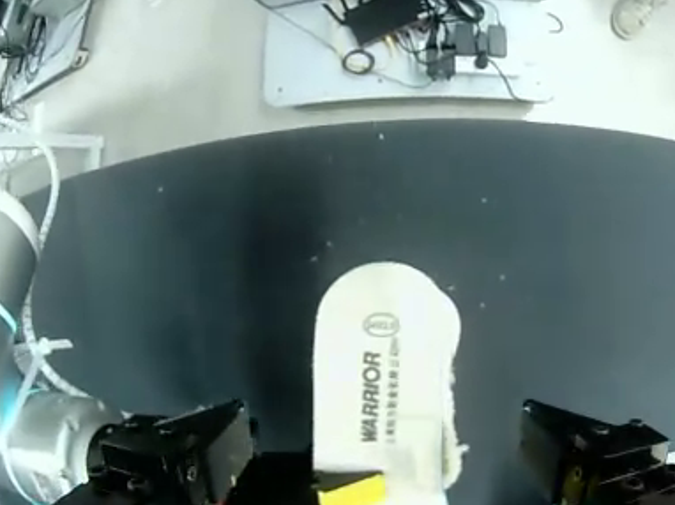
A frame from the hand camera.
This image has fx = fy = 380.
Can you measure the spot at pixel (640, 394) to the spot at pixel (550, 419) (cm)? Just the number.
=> 32.9
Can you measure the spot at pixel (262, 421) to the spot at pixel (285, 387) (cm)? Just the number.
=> 5.7
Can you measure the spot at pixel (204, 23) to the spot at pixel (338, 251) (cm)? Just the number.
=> 119.6
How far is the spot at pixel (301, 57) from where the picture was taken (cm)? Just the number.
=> 94.0
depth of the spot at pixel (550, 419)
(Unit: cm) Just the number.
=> 8.0
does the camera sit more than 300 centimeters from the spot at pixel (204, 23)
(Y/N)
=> N
